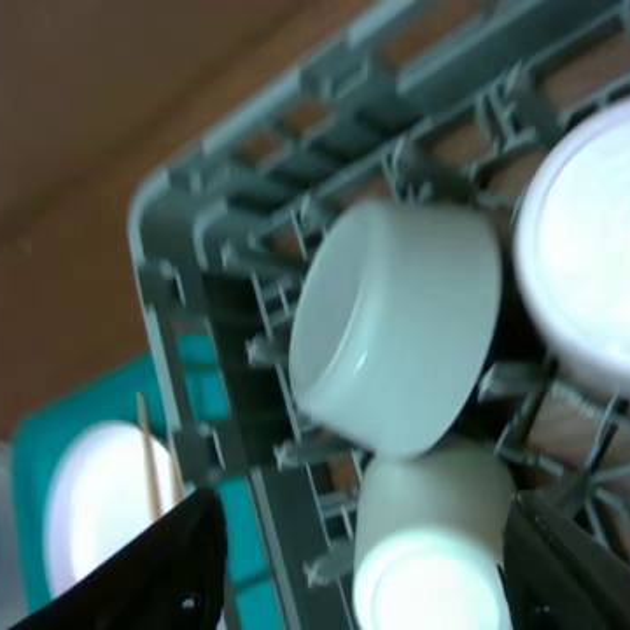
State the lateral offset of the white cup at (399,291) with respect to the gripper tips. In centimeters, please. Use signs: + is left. -1.3
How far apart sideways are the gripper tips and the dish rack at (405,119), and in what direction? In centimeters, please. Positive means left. -2.2
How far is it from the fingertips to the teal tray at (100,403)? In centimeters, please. 44.2
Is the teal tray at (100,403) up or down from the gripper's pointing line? down
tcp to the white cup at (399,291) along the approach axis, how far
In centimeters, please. 11.7
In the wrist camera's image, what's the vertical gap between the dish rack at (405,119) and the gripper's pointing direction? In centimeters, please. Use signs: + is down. -3.8
